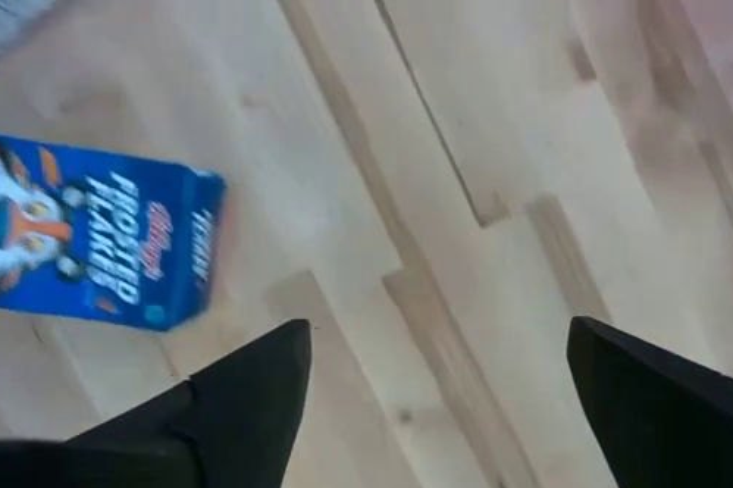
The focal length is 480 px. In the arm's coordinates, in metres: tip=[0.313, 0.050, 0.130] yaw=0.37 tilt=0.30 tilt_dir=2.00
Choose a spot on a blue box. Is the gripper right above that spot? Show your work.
Blue box: pixel (82, 230)
Going straight down, the gripper lands at: (431, 282)
Offset right in the image ≈ -0.148 m
Offset up in the image ≈ 0.026 m
Image right, in the arm's axes = (cos(yaw), sin(yaw)) = (cos(0.37), sin(0.37)) = (0.932, 0.362)
Image up, in the arm's axes = (-sin(yaw), cos(yaw)) = (-0.362, 0.932)
Move = offset right * image right + offset up * image up = -0.148 * (0.932, 0.362) + 0.026 * (-0.362, 0.932) = (-0.147, -0.029) m
Goal = tip + move = (0.313, 0.050) + (-0.147, -0.029) = (0.166, 0.021) m
Length of the move = sqrt((-0.147)^2 + (-0.029)^2) = 0.150 m
Lined up (within 0.02 m)? 0.150 >= 0.02, so no
